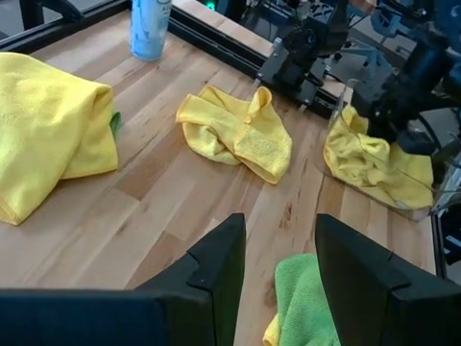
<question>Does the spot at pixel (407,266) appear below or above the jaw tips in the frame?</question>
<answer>below</answer>
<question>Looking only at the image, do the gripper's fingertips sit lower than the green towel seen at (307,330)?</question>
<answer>no</answer>
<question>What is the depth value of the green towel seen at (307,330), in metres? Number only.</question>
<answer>0.330</answer>
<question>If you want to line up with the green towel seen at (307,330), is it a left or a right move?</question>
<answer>right</answer>
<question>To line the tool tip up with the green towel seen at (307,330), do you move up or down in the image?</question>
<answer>down</answer>
